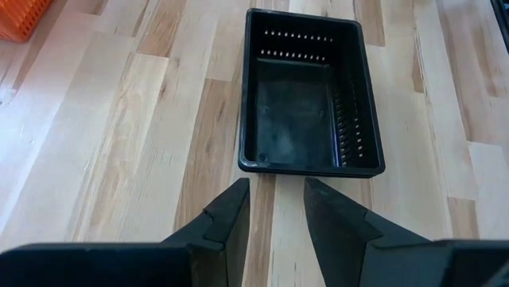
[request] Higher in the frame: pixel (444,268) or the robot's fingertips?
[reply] The robot's fingertips are higher in the frame.
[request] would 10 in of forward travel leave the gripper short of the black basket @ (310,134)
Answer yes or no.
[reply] no
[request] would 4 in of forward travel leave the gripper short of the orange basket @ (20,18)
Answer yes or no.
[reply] yes
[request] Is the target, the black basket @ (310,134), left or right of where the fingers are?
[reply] Right.
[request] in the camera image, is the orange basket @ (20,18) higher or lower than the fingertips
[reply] In the camera image, the orange basket @ (20,18) appears higher than the fingertips.
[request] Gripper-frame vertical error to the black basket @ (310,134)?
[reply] The up/down move of the end effector in its own frame that lines it up with the black basket @ (310,134) is 2.6 cm down.
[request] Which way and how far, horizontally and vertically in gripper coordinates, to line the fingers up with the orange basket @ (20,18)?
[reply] Shift 25.4 cm to the left and 8.8 cm up.
